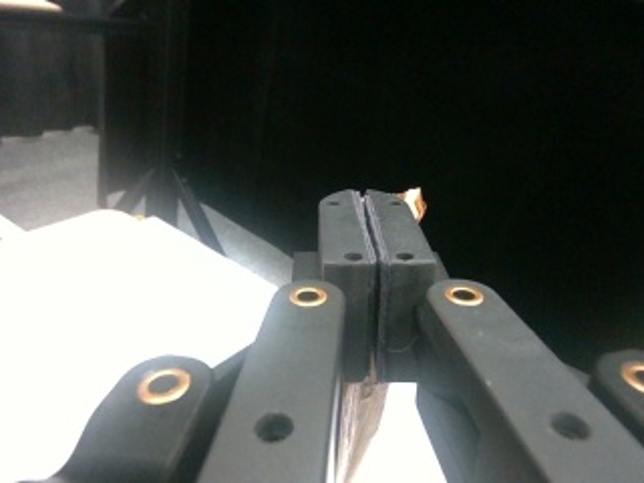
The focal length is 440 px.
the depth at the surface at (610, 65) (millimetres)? 817 mm
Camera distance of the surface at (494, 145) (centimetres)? 96.5 cm
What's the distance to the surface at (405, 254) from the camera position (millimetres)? 87 mm
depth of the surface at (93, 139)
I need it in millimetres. 2300 mm
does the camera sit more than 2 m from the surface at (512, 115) no
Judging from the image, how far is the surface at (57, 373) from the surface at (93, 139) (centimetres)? 232.7 cm
